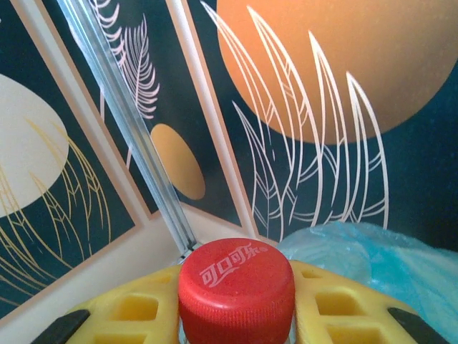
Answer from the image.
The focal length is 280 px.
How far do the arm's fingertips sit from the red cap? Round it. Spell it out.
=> one inch
